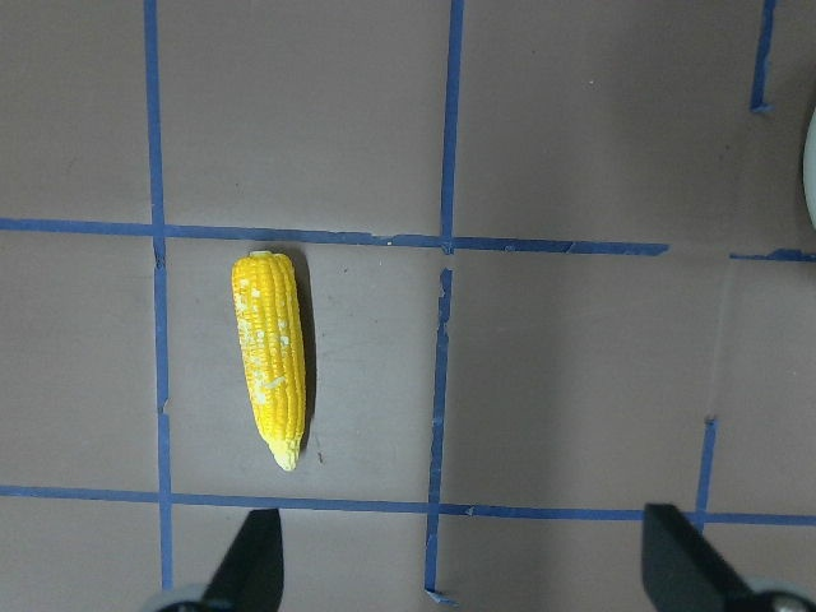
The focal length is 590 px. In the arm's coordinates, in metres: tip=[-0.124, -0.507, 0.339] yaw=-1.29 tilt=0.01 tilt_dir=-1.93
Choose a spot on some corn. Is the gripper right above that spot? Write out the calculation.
Corn: pixel (264, 293)
Spot straight below the gripper: (426, 328)
Offset right in the picture ≈ -0.122 m
Offset up in the picture ≈ 0.036 m
Picture right, in the arm's axes = (cos(yaw), sin(yaw)) = (cos(-1.29), sin(-1.29)) = (0.277, -0.961)
Picture up, in the arm's axes = (-sin(yaw), cos(yaw)) = (0.961, 0.277)
Move = offset right × picture right + offset up × picture up = -0.122 × (0.277, -0.961) + 0.036 × (0.961, 0.277) = (0.001, 0.127) m
New position = tip + move = (-0.124, -0.507) + (0.001, 0.127) = (-0.123, -0.380) m
Distance to move = √(0.001² + 0.127²) = 0.127 m
Lined up (within 0.02 m)? 0.127 ≥ 0.02, so no
